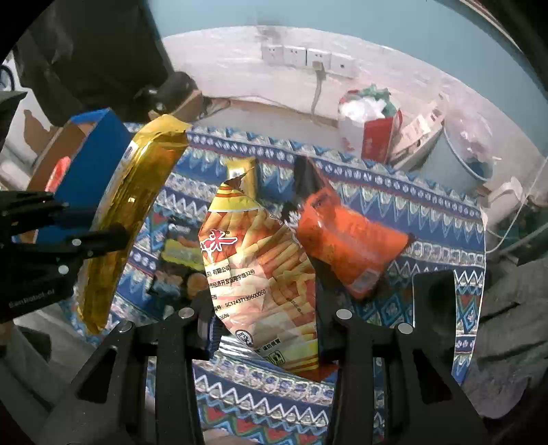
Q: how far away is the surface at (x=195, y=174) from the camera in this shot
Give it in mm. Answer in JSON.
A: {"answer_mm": 298}
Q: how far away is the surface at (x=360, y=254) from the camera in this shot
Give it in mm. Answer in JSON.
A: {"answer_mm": 181}
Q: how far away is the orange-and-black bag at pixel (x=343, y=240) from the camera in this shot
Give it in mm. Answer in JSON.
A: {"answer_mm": 186}
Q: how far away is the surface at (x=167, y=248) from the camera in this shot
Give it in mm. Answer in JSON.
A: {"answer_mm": 236}
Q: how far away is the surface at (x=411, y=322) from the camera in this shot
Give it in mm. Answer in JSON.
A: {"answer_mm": 195}
